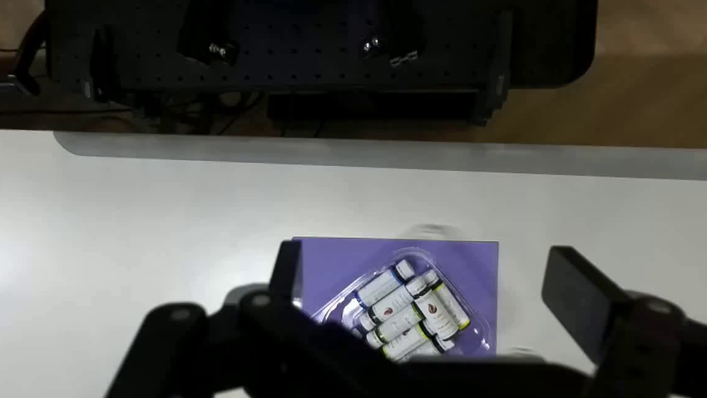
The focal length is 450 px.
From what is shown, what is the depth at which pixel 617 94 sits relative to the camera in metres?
1.281

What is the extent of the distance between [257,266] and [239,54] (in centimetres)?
27.9

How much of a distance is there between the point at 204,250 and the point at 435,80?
37.6 cm

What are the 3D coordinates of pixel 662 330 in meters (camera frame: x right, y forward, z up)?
(0.071, 0.105, -0.030)

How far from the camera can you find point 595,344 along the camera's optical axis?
5.14 inches

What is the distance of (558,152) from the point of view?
0.541 meters

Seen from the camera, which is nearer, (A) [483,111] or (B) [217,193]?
(A) [483,111]

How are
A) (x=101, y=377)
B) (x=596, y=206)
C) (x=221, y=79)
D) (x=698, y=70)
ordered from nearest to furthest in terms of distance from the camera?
(x=596, y=206), (x=221, y=79), (x=101, y=377), (x=698, y=70)

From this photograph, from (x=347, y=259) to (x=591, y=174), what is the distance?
0.308 meters

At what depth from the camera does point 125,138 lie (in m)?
0.629

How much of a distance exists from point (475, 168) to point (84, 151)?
21.28 inches

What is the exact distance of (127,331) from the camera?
0.646m

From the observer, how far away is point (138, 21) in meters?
0.605

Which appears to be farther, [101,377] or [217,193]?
[101,377]

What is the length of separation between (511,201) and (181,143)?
0.437m

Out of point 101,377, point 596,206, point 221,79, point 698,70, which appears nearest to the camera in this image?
point 596,206

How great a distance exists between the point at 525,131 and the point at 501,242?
0.866 meters

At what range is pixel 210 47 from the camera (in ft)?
1.883

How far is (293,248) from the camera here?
148 millimetres

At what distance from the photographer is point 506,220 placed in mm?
550

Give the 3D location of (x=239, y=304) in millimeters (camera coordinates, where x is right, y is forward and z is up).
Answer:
(-29, 113, -27)

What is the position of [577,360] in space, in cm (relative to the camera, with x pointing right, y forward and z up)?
(26.8, 54.7, -19.4)

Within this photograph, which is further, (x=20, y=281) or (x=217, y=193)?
(x=20, y=281)
